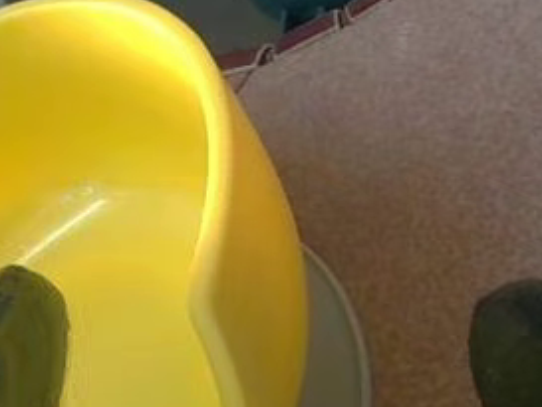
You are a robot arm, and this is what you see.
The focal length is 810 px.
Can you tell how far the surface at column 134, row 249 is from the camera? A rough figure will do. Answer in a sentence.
The picture puts the surface at column 134, row 249 at a depth of 17 cm.
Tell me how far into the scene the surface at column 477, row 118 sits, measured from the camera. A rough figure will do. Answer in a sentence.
The surface at column 477, row 118 is at a depth of 16 cm.
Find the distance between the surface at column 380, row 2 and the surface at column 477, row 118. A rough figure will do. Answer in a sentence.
The distance separating the surface at column 380, row 2 and the surface at column 477, row 118 is roughly 5 cm.
